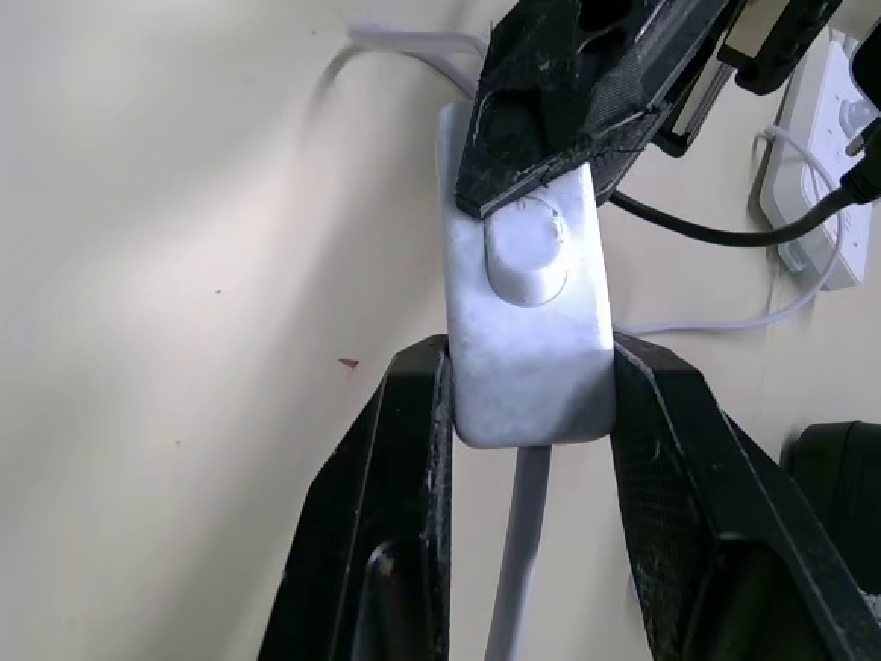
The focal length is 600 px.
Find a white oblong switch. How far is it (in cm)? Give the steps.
Position in the image: (528, 299)
Opposite edges: (505, 207), (551, 299)
Size in pixels = sqrt((551 - 505)^2 + (299 - 207)^2) = 103 px
Physical size ≈ 1.5 cm
Depth = focal length * physical size / size in pixels = 600 * 1.5 / 103 = 8.7 cm
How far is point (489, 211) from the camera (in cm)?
8.7
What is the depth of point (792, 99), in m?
0.377
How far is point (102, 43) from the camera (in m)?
0.163
